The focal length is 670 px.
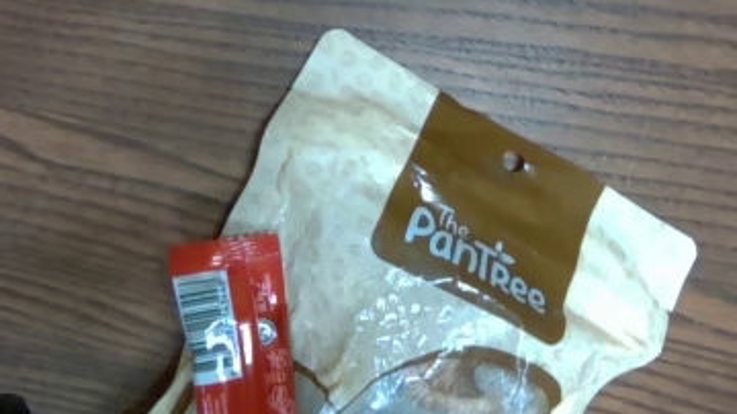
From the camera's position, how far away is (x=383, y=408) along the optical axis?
0.684 ft

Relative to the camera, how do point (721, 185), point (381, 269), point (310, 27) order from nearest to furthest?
point (381, 269), point (310, 27), point (721, 185)

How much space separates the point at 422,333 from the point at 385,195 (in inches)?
1.72

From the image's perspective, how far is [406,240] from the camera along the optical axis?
20.2 cm

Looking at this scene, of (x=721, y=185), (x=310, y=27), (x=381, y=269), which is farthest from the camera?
(x=721, y=185)

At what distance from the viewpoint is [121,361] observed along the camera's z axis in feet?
0.720

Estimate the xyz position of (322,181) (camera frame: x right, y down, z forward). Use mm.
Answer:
(-14, -8, 204)

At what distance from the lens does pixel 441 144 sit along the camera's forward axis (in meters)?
0.218

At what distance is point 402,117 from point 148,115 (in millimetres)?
83

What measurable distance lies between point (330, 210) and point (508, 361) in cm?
7.3

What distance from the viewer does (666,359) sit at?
244mm

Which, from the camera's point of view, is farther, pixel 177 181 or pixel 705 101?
pixel 705 101

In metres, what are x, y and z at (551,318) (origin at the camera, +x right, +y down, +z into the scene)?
(0.058, 0.036, 0.212)

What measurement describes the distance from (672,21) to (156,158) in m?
0.188

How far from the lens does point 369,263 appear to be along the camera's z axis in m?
0.201

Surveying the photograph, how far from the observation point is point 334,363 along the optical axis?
205 millimetres

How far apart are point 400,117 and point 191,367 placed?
10.3 centimetres

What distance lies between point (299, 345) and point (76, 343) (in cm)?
7.5

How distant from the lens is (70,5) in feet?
0.697

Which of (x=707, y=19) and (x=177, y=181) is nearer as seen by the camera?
(x=177, y=181)

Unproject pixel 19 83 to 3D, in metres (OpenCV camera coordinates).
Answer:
(-0.111, -0.039, 0.212)

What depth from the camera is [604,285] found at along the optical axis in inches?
8.88

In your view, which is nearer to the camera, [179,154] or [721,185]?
[179,154]
